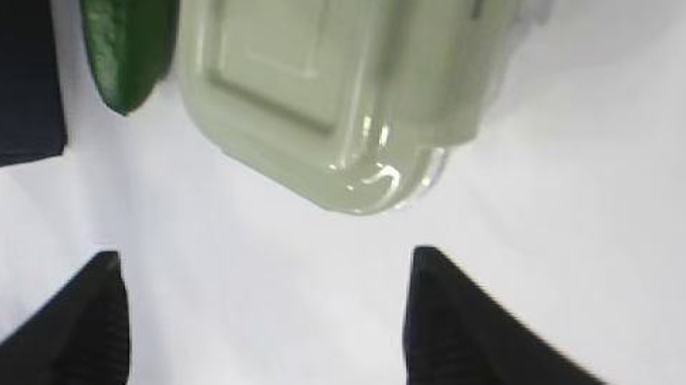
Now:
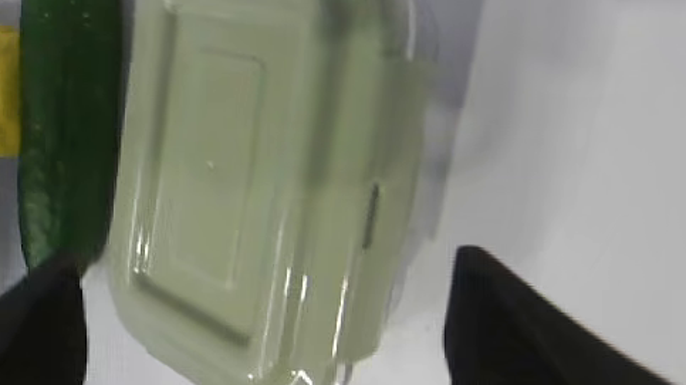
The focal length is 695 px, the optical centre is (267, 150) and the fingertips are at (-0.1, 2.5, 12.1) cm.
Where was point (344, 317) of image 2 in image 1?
[444, 99]
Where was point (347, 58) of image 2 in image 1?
out of view
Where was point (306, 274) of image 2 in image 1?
[399, 57]
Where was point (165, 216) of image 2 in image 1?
[238, 5]
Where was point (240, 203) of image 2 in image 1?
out of view
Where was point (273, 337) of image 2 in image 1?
[358, 127]
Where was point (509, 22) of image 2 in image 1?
out of view
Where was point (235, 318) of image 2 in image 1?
[316, 108]
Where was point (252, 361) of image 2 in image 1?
[334, 151]
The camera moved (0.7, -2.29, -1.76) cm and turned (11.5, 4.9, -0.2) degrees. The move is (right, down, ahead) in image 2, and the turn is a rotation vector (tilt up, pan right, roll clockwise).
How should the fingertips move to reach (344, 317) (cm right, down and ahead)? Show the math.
In image 1: (444, 99)
Lens distortion: small
With the camera's turn undone = (444, 99) rotated by (-11.5, -4.9, 0.2) degrees = (382, 239)
Parallax in y = 239 - 317 = -78 px
Pixels from centre = 239 - 150 = 89 px
Depth = (focal length * move down - pixels from centre * move ahead) / parallax = (695 * (-2.29) - 89 * (-1.76)) / (-78) = (-1591.55 - (-156.64)) / (-78) = -1434.91 / (-78) = 18.4 cm
Right of the camera = (x - centre x) * depth / focal length = (344 - 267) * 18.4 / 695 = 2.0 cm
Down from the camera = (y - centre y) * depth / focal length = (317 - 150) * 18.4 / 695 = 4.4 cm
Offset = (right, down, depth) - fingertips = (2.0, 4.4, 18.4) - (-0.1, 2.5, 12.1) = (2.1, 1.9, 6.3) cm
Between the fingers? no
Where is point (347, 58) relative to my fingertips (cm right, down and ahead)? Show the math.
In image 1: out of view, so can't triangulate
Depth by eye ≈ 18.1 cm
Right of the camera = (x - centre x) * depth / focal length = (347 - 267) * 18.1 / 695 = 2.1 cm
Down from the camera = (y - centre y) * depth / focal length = (58 - 150) * 18.1 / 695 = -2.4 cm
Offset = (right, down, depth) - fingertips = (2.1, -2.4, 18.1) - (-0.1, 2.5, 12.1) = (2.2, -4.9, 6.0) cm
Between the fingers? no
